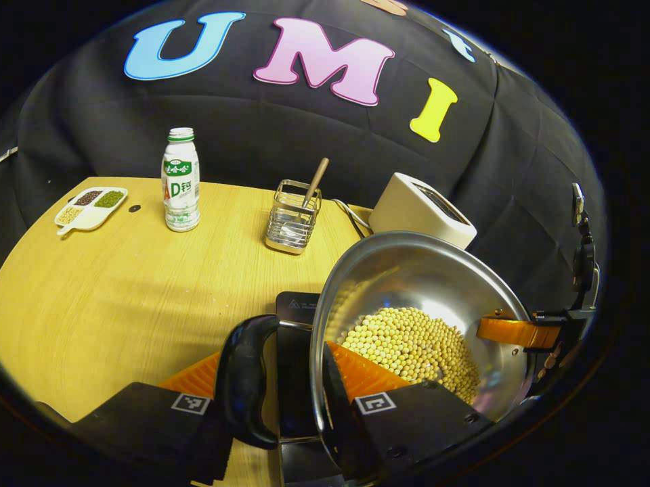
From the look of it, the spot at [380, 256] is 197 mm from the camera.
Looking through the camera, the spot at [137, 134] is about 355 mm away.
From the look of it, the spot at [378, 314] is 214 mm from the camera.
The estimated depth of the spot at [437, 239] from the camera is 223 mm.
The spot at [336, 242] and the spot at [378, 314] are 247 mm apart.
The spot at [286, 107] and the spot at [286, 389] differ in depth, and the closer of them is the spot at [286, 389].
From the look of it, the spot at [336, 242] is 442 mm from the camera.
